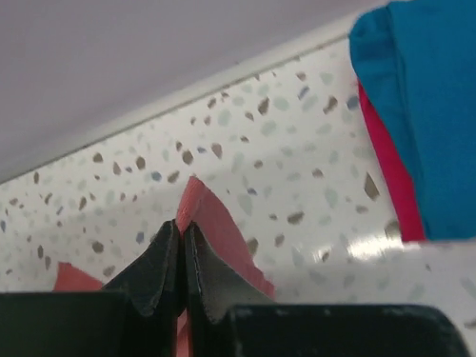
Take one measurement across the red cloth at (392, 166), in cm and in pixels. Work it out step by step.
Real size ≈ 12.1 cm
Opposite edges: (375, 110), (416, 240)
Size in pixels = sqrt((416 - 375)^2 + (240 - 110)^2) = 136 px
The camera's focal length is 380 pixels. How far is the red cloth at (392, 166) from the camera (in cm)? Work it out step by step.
Distance from the camera = focal length * real size / size in pixels = 380 * 12.1 / 136 = 33.8 cm
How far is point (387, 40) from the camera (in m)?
0.315
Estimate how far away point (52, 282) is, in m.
0.543
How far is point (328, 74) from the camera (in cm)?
40.8
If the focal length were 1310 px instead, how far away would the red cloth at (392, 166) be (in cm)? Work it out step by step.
Distance from the camera = focal length * real size / size in pixels = 1310 * 12.1 / 136 = 116.6 cm
